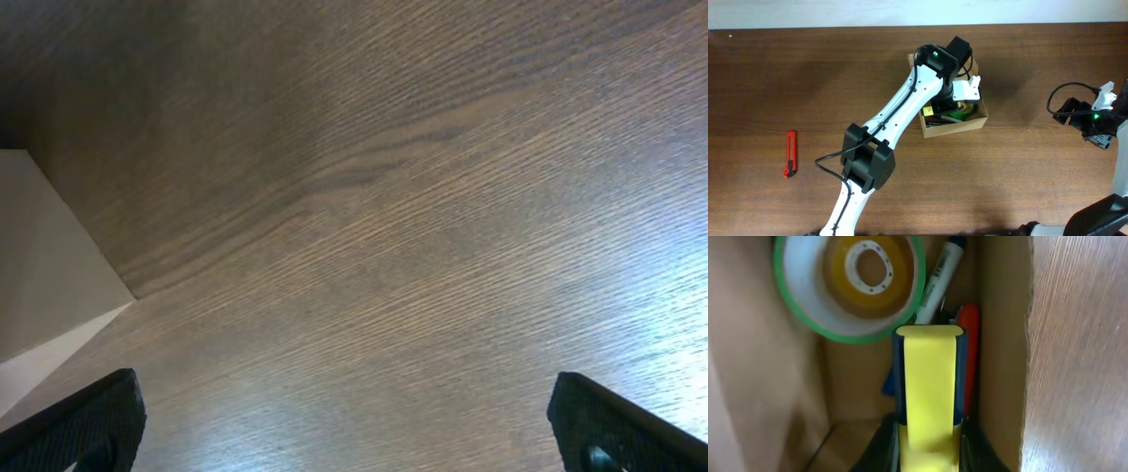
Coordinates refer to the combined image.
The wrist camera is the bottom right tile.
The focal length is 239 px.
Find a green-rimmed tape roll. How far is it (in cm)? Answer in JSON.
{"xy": [807, 274], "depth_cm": 15.6}
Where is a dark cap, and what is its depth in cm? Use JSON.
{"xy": [957, 239], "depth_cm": 17.2}
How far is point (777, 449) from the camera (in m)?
0.145
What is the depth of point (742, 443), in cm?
11.9
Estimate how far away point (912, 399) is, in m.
0.079
